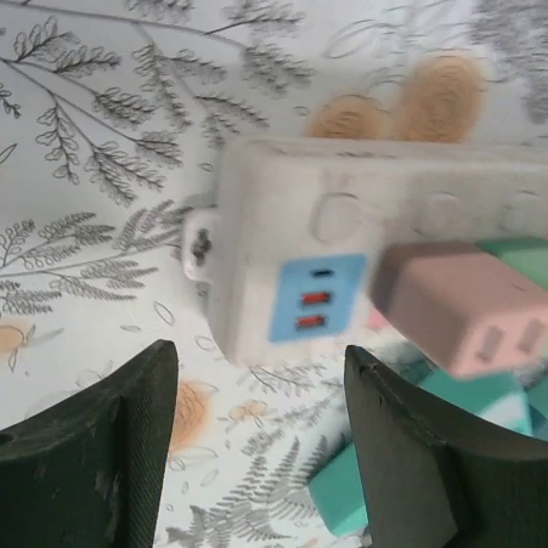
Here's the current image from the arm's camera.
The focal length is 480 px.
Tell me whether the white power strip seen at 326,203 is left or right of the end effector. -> right
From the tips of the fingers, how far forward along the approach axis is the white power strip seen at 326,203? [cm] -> 3.5 cm
